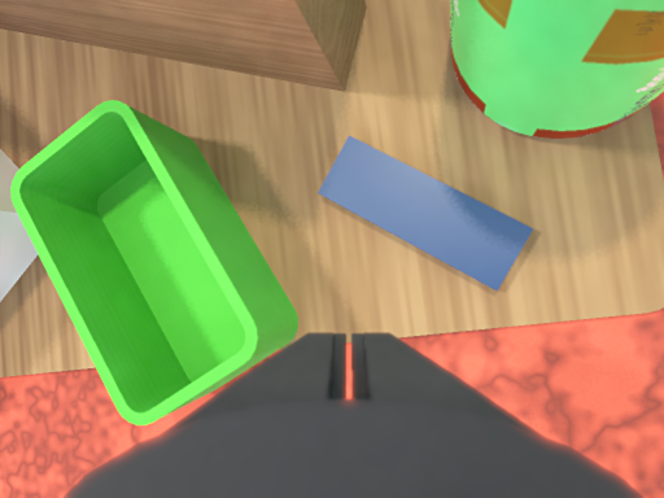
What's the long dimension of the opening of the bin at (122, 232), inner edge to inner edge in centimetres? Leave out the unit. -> 9.1
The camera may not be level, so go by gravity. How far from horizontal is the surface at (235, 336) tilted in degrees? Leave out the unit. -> 0
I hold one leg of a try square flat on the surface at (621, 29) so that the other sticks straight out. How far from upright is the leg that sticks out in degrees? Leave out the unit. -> 90
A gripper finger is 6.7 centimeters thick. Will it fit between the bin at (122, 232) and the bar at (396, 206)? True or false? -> false
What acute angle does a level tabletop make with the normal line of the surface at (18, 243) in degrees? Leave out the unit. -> 0
